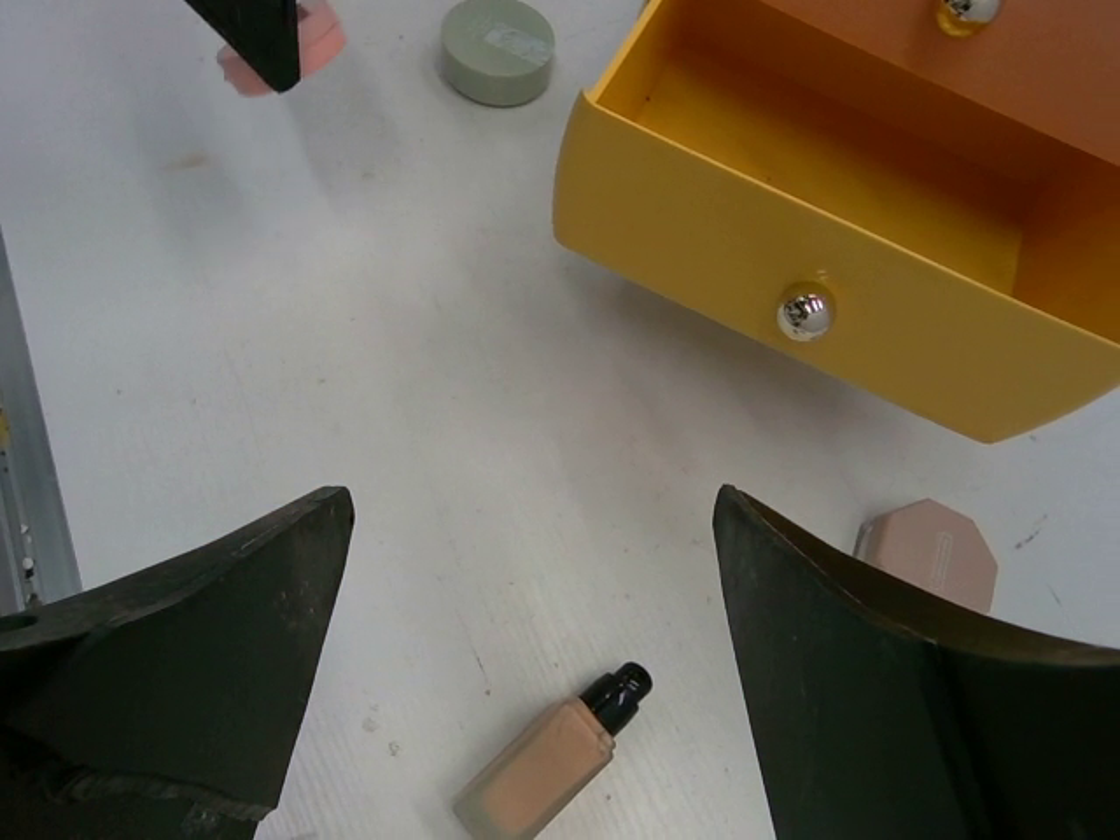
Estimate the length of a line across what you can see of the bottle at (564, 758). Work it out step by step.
Actual size ≈ 3.3 cm
Opposite edges: (530, 724), (587, 781)
Apparent size = √((587 - 530)² + (781 - 724)²) = 81 px
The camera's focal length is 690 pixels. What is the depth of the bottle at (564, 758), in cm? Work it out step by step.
Distance = focal length × actual size / apparent size = 690 × 3.3 / 81 = 28.1 cm
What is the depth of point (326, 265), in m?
0.400
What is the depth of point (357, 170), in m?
0.430
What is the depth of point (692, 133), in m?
0.343
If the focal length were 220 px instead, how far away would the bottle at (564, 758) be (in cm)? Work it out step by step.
Distance = focal length × actual size / apparent size = 220 × 3.3 / 81 = 9.0 cm
